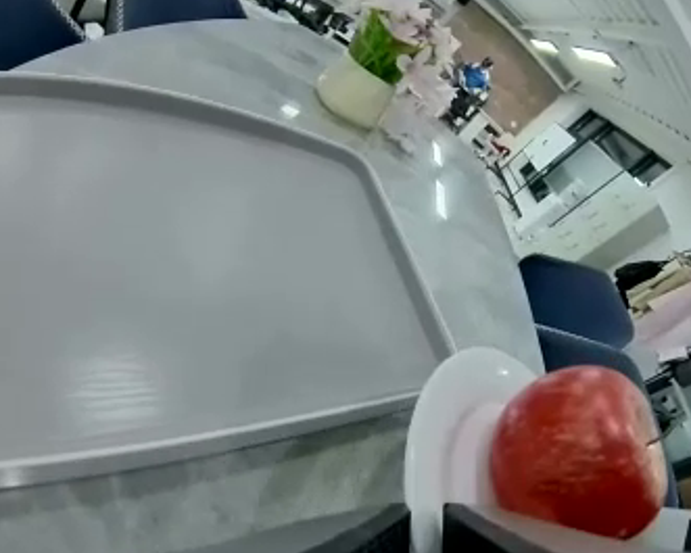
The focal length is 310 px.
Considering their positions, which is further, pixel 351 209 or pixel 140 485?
pixel 351 209

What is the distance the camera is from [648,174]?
3334 millimetres

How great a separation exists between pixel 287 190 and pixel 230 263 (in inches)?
3.76

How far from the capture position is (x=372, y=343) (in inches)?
8.21

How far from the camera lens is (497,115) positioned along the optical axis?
578.8cm

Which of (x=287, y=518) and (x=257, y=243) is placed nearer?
(x=287, y=518)

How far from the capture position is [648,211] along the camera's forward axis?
2.542m

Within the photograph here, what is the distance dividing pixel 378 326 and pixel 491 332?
0.579ft

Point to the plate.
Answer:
[447, 422]

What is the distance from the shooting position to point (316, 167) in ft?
1.010

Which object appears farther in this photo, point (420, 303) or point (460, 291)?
point (460, 291)

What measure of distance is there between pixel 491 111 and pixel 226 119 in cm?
702.2

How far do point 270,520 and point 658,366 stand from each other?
10.384 feet

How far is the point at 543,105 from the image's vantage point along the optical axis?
211.49 inches

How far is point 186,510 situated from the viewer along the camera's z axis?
11.0 centimetres

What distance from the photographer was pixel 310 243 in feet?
0.791

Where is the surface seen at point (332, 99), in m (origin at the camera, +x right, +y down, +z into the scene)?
(-0.026, -0.258, 0.458)

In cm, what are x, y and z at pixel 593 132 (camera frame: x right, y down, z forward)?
(418.9, -287.6, 454.1)

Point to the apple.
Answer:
[577,451]
